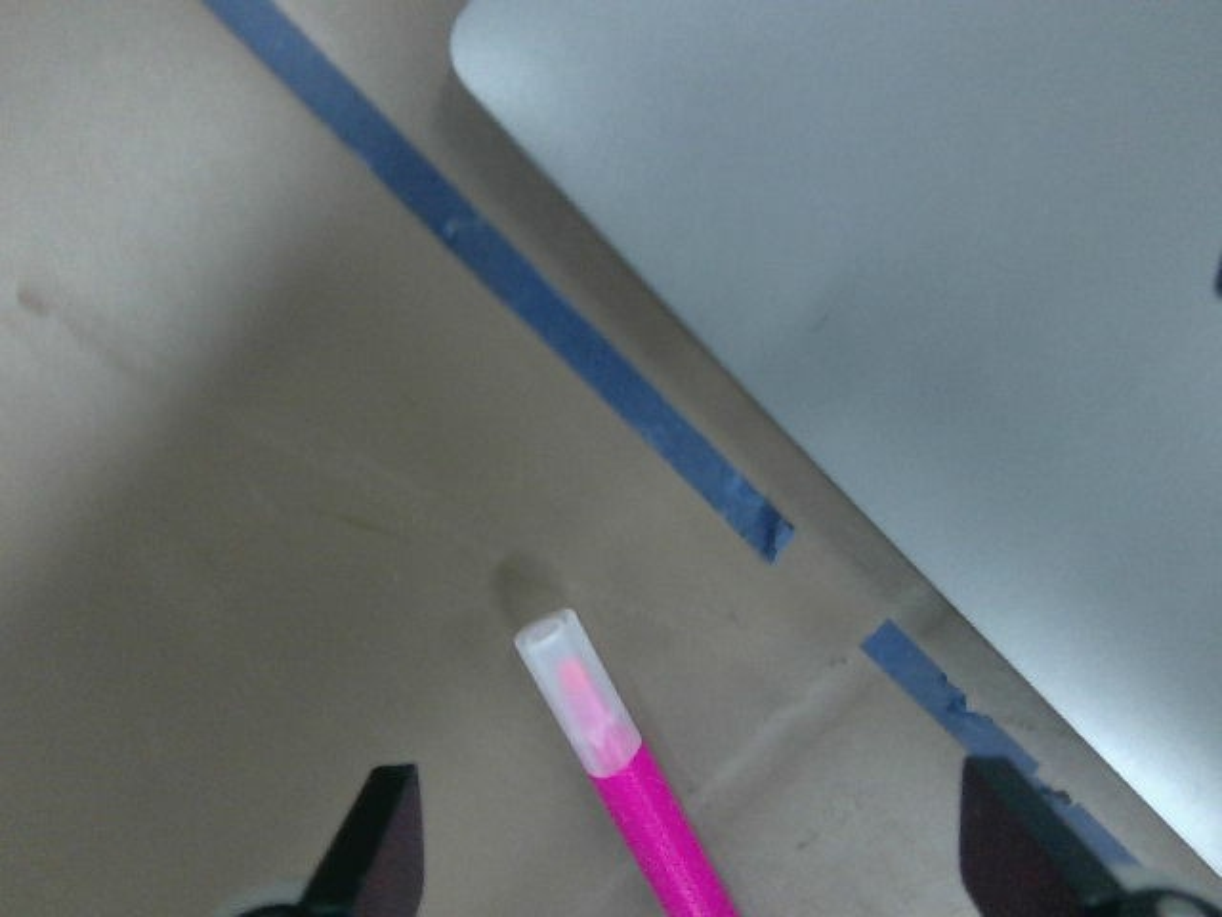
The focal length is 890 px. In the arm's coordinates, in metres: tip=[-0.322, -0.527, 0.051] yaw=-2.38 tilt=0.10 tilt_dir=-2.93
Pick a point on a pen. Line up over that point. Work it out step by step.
Pen: at (623, 772)
Going straight down, the gripper lands at: (649, 665)
Gap right in the image ≈ -0.007 m
Gap up in the image ≈ -0.021 m
Image right, in the arm's axes = (cos(yaw), sin(yaw)) = (cos(-2.38), sin(-2.38)) = (-0.724, -0.690)
Image up, in the arm's axes = (-sin(yaw), cos(yaw)) = (0.690, -0.724)
Move = gap right · image right + gap up · image up = -0.007 · (-0.724, -0.690) + (-0.021) · (0.690, -0.724) = (-0.009, 0.020) m
New position = tip + move = (-0.322, -0.527) + (-0.009, 0.020) = (-0.331, -0.507) m
Length of the move = √((-0.009)² + 0.020²) = 0.022 m
Lined up before moving (within 0.02 m)? 0.022 ≥ 0.02, so no
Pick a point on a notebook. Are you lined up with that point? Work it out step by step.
Notebook: at (957, 289)
Going straight down, the gripper lands at: (649, 665)
Gap right in the image ≈ 0.067 m
Gap up in the image ≈ 0.087 m
Image right, in the arm's axes = (cos(yaw), sin(yaw)) = (cos(-2.38), sin(-2.38)) = (-0.724, -0.690)
Image up, in the arm's axes = (-sin(yaw), cos(yaw)) = (0.690, -0.724)
Move = gap right · image right + gap up · image up = 0.067 · (-0.724, -0.690) + 0.087 · (0.690, -0.724) = (0.012, -0.109) m
New position = tip + move = (-0.322, -0.527) + (0.012, -0.109) = (-0.310, -0.636) m
Length of the move = √(0.012² + (-0.109)²) = 0.110 m
Lined up (within 0.02 m)? 0.110 ≥ 0.02, so no
